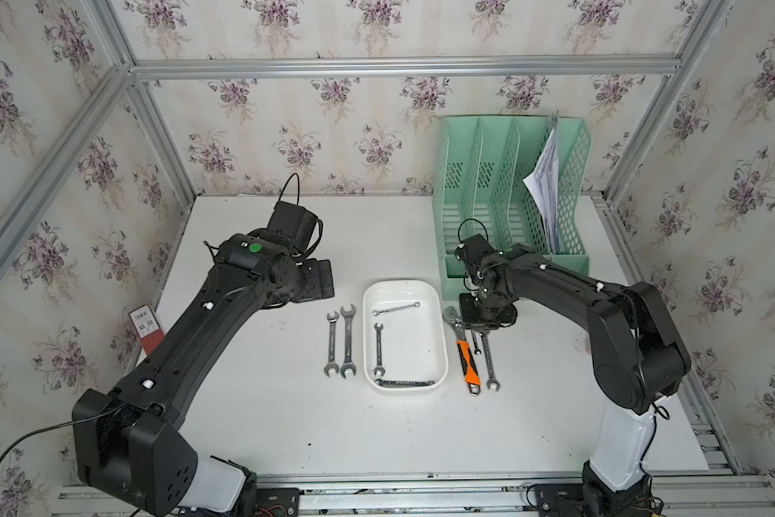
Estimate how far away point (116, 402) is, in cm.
41.3
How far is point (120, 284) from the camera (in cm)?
96.7
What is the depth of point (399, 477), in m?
0.804
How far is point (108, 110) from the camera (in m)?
0.858
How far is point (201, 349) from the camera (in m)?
0.462
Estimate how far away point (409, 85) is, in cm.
103.8
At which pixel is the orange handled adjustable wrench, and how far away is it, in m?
(471, 375), 0.902 m
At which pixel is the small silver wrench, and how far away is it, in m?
(331, 365), 0.915 m
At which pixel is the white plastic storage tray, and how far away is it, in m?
(404, 346), 0.948 m
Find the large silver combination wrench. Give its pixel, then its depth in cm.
(349, 368), 91.0 cm
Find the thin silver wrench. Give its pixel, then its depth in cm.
(379, 369), 90.4 cm
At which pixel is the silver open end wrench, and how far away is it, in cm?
(492, 381), 89.4 cm
